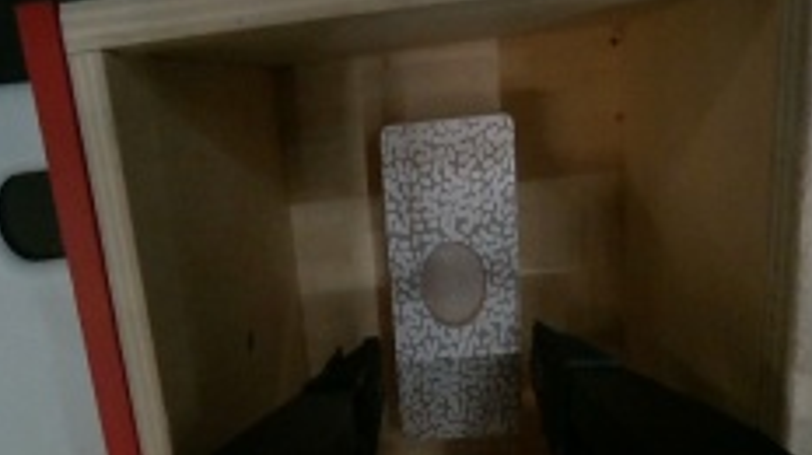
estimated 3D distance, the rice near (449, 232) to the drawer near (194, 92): 68 mm
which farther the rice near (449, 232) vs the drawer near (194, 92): the rice
